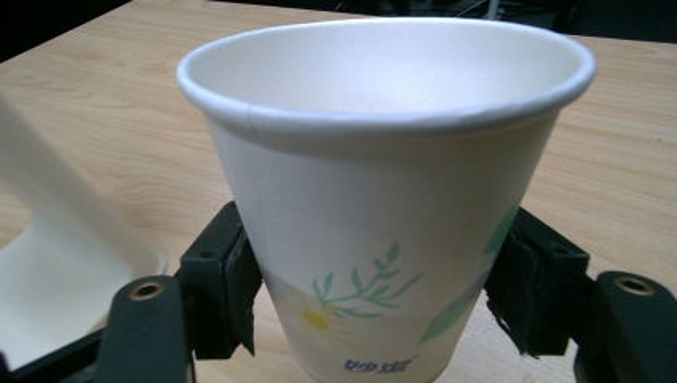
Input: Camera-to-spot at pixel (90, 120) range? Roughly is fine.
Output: 33 cm.
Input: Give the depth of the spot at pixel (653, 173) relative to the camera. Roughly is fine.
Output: 21 cm.
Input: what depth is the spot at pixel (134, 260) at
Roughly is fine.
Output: 18 cm.
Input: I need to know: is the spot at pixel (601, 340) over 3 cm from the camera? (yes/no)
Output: Yes.
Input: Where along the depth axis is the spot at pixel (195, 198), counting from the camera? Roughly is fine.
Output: 24 cm.
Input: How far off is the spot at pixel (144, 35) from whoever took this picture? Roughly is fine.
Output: 45 cm.
